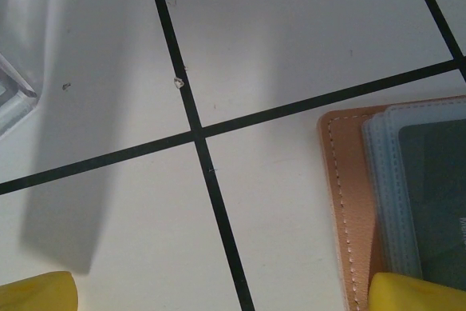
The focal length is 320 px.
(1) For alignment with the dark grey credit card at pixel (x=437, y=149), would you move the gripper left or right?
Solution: For the dark grey credit card at pixel (x=437, y=149), it's right.
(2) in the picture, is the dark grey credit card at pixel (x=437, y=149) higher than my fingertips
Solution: Yes.
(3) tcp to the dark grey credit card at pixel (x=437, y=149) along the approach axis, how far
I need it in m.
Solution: Still 0.021 m.
